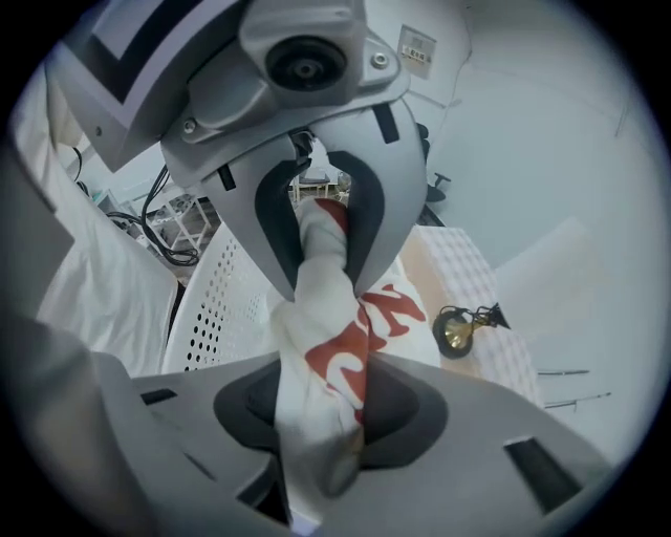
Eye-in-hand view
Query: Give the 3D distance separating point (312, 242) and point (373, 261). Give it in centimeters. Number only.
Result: 4.2
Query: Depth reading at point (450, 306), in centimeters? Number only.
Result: 38.6
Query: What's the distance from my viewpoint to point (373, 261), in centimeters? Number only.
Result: 10.4
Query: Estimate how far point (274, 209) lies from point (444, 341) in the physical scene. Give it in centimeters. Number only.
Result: 44.7
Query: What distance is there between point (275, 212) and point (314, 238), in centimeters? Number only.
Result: 3.0
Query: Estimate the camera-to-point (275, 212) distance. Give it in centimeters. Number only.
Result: 9.4
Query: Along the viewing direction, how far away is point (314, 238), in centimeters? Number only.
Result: 9.8
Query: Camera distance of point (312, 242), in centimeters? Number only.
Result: 9.8
